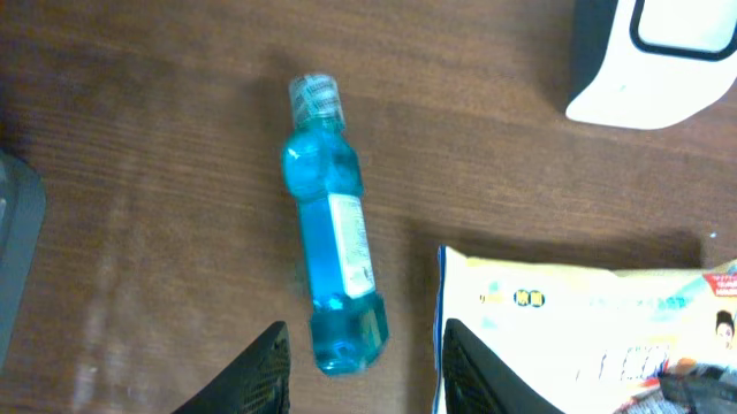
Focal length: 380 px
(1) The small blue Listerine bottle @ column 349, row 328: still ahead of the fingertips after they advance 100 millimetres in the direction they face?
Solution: No
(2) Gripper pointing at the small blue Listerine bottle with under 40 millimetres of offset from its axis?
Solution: No
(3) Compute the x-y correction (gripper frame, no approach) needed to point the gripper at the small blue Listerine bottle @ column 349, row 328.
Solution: 9 millimetres to the left, 70 millimetres down
